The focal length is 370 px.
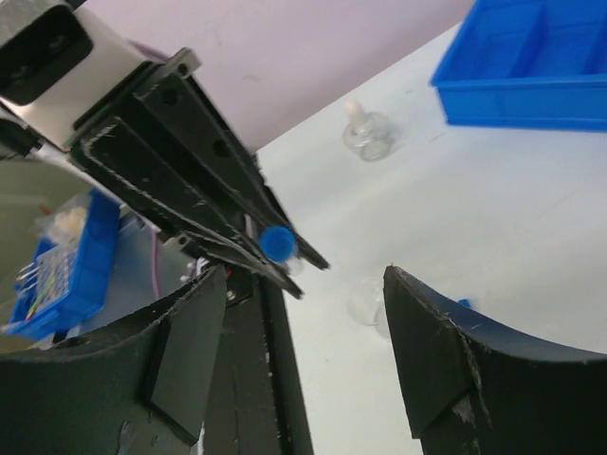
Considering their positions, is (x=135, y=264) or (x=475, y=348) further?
(x=135, y=264)

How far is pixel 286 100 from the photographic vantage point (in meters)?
0.80

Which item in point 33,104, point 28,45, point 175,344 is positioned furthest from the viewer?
point 33,104

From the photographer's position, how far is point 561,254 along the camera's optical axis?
0.40 m

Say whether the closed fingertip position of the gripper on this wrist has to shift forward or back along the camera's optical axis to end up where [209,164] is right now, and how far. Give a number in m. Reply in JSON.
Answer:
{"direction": "forward", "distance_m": 0.035}

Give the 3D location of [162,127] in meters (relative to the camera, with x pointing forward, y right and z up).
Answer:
(0.177, -0.069, 0.049)

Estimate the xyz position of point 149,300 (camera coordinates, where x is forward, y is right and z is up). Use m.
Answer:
(0.727, -0.312, -0.138)

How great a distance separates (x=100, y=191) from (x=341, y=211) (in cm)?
67.3

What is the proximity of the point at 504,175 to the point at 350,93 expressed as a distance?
38.6 cm

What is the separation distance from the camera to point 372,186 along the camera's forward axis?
597 mm

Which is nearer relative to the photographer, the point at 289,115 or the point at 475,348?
the point at 475,348

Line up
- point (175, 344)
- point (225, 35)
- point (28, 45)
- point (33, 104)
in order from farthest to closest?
point (225, 35) → point (33, 104) → point (28, 45) → point (175, 344)

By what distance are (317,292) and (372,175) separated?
21.3 centimetres

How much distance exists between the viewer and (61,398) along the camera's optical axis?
0.173ft

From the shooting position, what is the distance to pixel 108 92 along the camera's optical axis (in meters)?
0.17

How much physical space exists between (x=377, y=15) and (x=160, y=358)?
786mm

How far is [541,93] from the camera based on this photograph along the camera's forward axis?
1.458 ft

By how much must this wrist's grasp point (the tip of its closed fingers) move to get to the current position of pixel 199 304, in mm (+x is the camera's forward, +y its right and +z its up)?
(-39, -31, -6)

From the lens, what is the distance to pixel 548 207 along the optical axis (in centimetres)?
43.4

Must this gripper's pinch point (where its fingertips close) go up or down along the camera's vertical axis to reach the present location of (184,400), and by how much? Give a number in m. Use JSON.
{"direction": "down", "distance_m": 0.028}

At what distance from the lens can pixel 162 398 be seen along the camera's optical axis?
0.272 feet

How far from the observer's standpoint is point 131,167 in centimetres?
17.4

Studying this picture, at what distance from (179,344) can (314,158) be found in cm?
63.9

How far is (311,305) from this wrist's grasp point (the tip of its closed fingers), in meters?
0.40

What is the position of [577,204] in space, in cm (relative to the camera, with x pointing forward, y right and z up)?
(42.0, 30.8, 2.9)

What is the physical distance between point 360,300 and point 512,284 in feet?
0.60

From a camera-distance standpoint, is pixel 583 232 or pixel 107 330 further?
pixel 583 232
